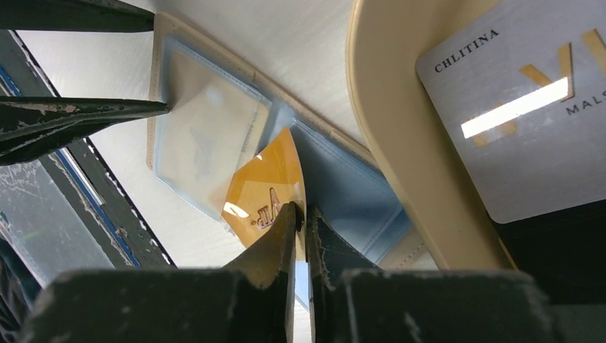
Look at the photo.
Between point (x=171, y=125) and point (x=53, y=172), which is at greater depth?
Point (x=53, y=172), by depth.

Length of the straight line joining point (x=230, y=138) and point (x=386, y=210)?
About 8.0 cm.

Quick one: point (x=230, y=138) nearer the lens than point (x=53, y=89)?
yes

Depth order question: does point (x=386, y=210) come after point (x=574, y=99) going away from the camera?
yes

distance camera point (x=557, y=181)
It's 8.3 cm away.

Tell me the distance between point (x=171, y=125) and point (x=574, y=99).
They're about 16.6 cm apart.

